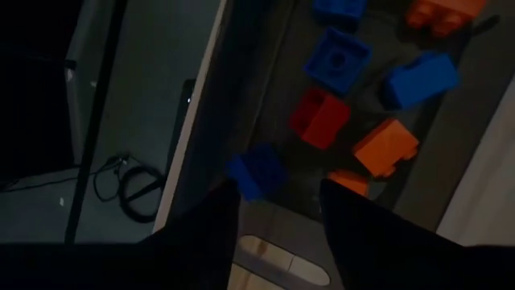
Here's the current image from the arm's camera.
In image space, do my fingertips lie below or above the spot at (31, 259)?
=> The fingertips appear above the spot at (31, 259) in the image.
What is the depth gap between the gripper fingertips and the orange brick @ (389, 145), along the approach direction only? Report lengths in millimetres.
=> It's 46 mm.
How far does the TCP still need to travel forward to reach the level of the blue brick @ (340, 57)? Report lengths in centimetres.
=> Approximately 7.6 cm.
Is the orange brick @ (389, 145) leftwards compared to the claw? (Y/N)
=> N
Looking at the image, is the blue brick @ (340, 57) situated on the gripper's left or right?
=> Pretty sure it's right.
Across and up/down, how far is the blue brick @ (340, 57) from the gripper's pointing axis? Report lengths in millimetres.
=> The gripper should go 41 mm to the right and 53 mm up.
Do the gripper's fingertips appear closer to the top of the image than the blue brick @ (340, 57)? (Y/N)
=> N.
